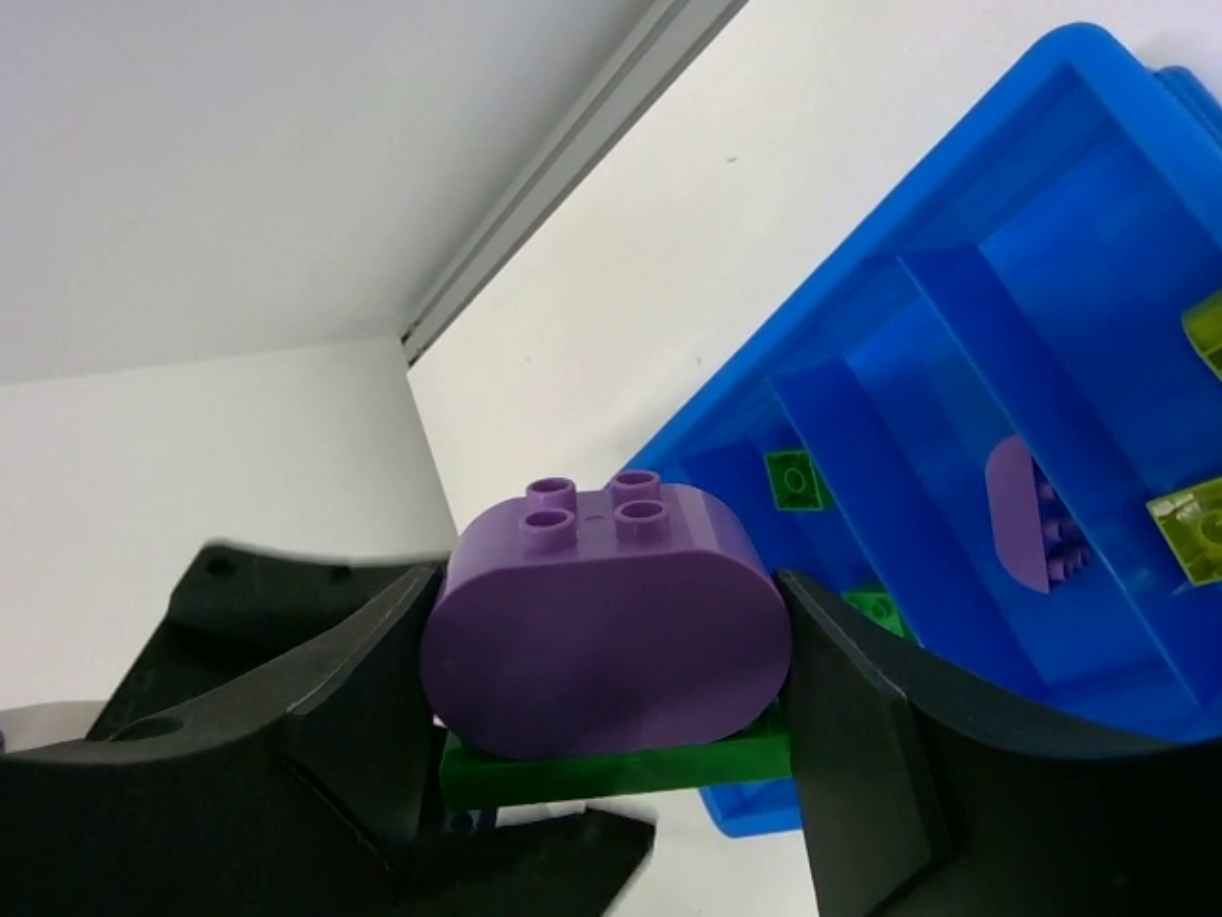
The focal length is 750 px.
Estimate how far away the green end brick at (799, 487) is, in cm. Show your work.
True size ≈ 3.1 cm
Opposite edges: (799, 451), (799, 509)
Apparent size = 509 − 451 = 58 px
Depth = focal length × true size ÷ apparent size = 750 × 3.1 ÷ 58 = 40.1 cm
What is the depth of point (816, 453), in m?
0.329
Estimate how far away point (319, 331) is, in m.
0.795
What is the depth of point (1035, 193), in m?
0.283
